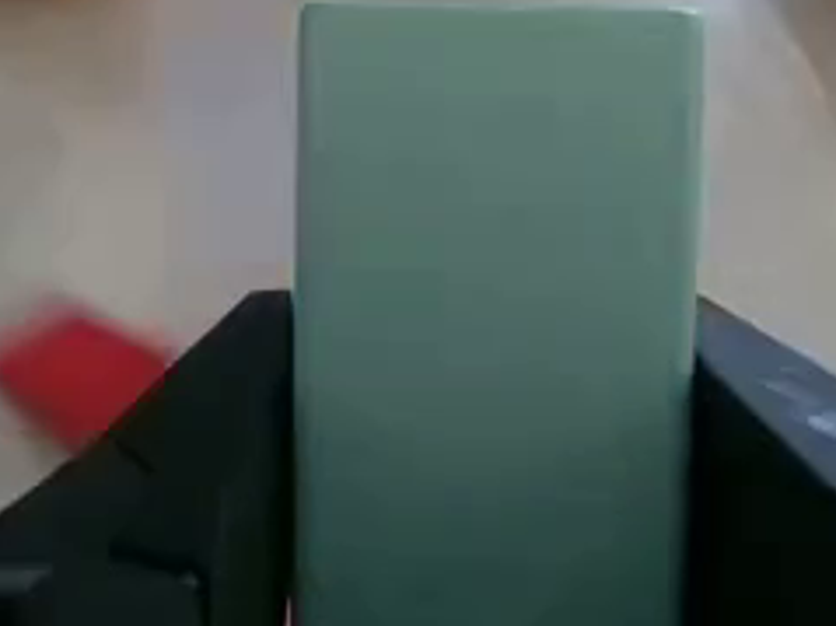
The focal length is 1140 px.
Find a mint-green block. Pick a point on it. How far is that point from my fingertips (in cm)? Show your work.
Where the fingertips would meet: at (489, 347), depth ≈ 10.9 cm
Mint-green block: at (501, 124), depth ≈ 8.6 cm
Forward = object depth - fingertip depth = 8.6 - 10.9 = -2.3 cm
Right of the fingertips ≈ -0.1 cm
Down from the fingertips ≈ -2.1 cm
Total distance = sqrt(forward^2 + right^2 + down^2) = sqrt((-2.3)^2 + (-0.1)^2 + (-2.1)^2) = 3.1 cm
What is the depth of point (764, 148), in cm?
41.0
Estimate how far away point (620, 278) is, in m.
0.086
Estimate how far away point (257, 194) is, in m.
0.361
